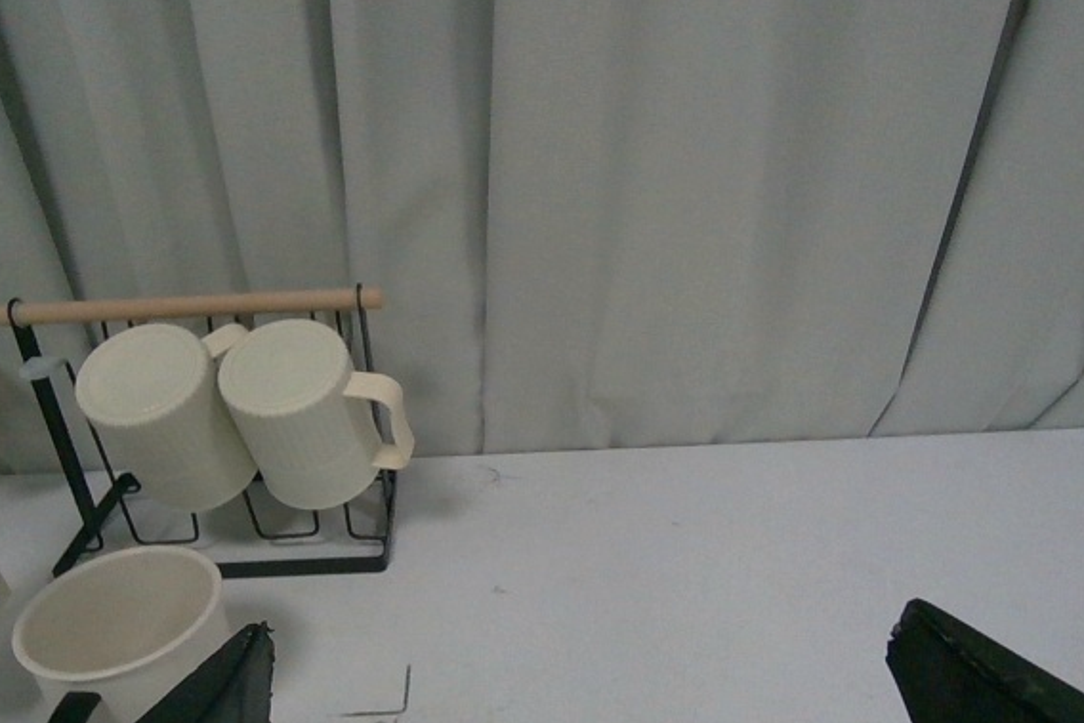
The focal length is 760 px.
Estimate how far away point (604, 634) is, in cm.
45.9
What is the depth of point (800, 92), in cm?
47.6
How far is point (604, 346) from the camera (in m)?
0.576
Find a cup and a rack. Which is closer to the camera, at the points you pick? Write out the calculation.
Cup: at (294, 395), depth ≈ 41.7 cm
Rack: at (312, 548), depth ≈ 53.1 cm
Comparison: 41.7 < 53.1
Closer: cup
